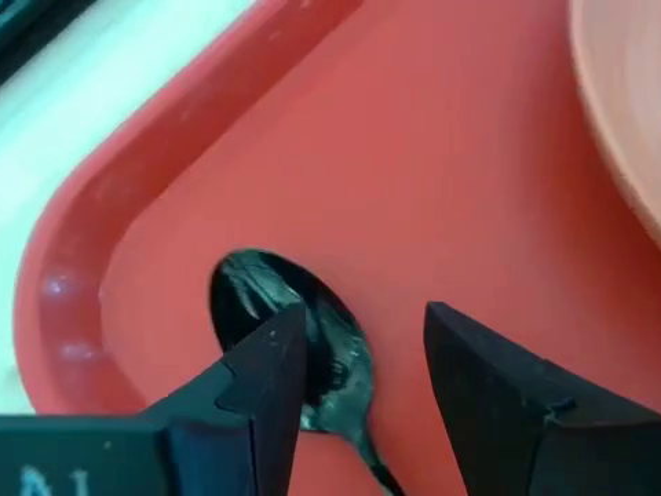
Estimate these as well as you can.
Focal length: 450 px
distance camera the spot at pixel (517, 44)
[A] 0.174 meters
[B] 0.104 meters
A
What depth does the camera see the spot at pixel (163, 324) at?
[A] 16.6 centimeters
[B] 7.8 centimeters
A
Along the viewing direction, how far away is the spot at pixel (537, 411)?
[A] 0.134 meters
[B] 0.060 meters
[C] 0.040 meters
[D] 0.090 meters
B
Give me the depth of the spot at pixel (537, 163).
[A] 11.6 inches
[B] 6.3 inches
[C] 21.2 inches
B
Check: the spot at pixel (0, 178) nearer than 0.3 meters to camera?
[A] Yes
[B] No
A
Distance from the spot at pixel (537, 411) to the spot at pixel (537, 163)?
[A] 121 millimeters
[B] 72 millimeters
A
